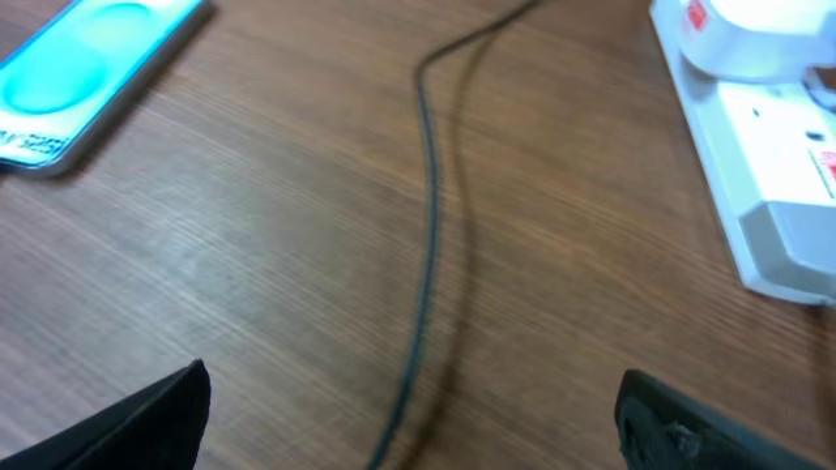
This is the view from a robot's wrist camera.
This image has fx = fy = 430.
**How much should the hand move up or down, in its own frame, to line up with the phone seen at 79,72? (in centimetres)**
Up by 5.8 centimetres.

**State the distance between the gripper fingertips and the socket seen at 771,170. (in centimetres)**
18.1 centimetres.

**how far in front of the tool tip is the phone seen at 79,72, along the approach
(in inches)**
5.9 inches.

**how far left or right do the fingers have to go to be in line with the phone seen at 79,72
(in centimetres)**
Left by 16.7 centimetres.

